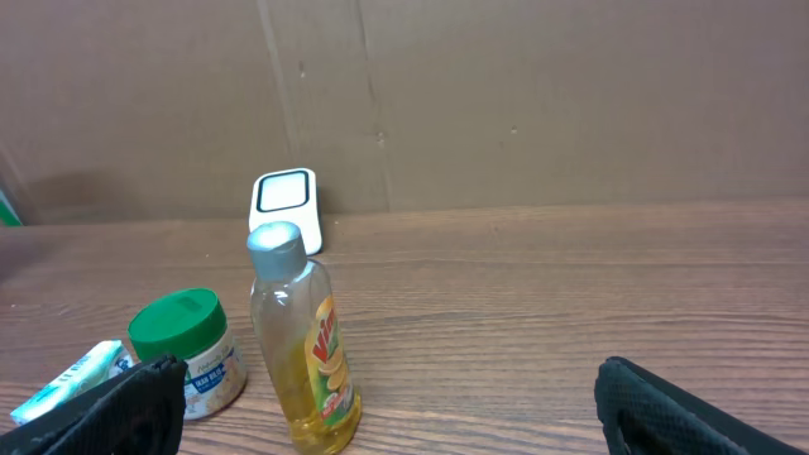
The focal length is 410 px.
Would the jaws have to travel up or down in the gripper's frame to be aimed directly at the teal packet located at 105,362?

Down.

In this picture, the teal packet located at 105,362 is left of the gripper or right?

Left.

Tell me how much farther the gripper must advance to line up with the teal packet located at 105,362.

~15.7 centimetres.

